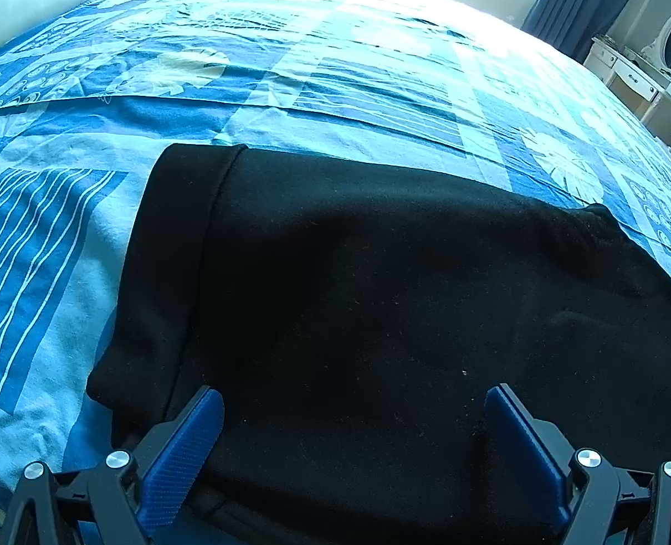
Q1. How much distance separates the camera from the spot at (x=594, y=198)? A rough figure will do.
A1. 11 inches

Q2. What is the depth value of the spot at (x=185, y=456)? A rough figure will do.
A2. 3 inches

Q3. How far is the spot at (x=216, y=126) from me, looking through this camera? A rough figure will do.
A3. 8 inches

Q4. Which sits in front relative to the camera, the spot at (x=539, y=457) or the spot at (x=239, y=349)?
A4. The spot at (x=539, y=457)

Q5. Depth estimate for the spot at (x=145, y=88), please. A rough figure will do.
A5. 10 inches

